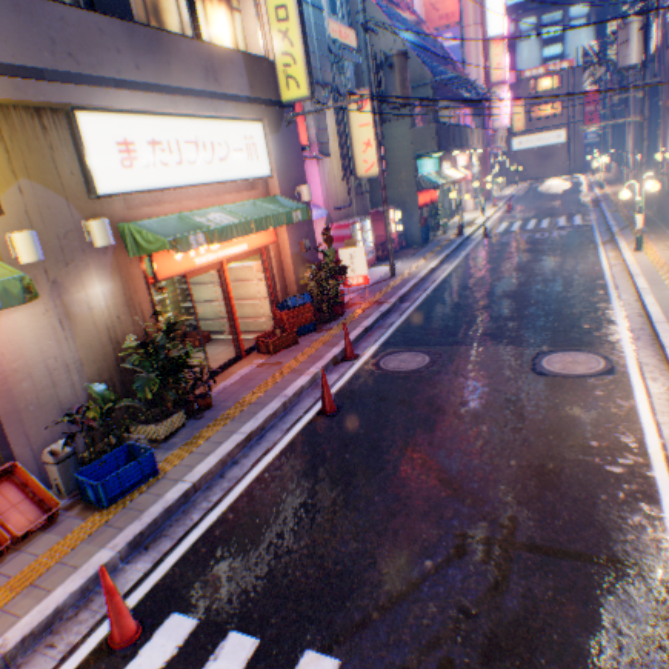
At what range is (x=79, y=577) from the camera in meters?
5.36

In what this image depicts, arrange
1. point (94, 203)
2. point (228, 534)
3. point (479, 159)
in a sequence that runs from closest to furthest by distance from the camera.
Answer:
point (228, 534), point (94, 203), point (479, 159)

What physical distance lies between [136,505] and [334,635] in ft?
11.2

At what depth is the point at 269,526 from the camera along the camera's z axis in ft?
19.8

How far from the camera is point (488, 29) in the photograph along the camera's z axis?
40221 mm

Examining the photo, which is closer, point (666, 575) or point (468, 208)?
point (666, 575)

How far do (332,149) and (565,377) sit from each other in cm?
1421

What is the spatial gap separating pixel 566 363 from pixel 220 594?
727 cm

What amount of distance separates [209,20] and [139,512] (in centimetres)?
1057

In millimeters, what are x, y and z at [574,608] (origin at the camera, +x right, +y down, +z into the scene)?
(2121, 2430, 4397)

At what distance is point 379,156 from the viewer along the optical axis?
666 inches

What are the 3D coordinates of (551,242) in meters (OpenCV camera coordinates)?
(9.21, -3.92, 21.19)

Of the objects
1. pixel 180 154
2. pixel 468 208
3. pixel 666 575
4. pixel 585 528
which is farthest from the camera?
pixel 468 208

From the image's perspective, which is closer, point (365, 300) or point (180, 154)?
point (180, 154)

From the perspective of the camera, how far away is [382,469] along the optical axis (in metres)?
6.87

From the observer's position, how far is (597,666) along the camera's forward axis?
153 inches

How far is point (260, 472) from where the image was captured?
23.8ft

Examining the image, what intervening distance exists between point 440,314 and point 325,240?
3808 mm

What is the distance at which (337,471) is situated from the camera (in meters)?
6.99

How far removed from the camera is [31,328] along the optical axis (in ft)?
22.9

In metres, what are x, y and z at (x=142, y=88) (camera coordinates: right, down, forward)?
(-3.36, -4.28, 8.52)

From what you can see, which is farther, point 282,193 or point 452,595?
point 282,193

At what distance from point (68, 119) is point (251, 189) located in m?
5.27
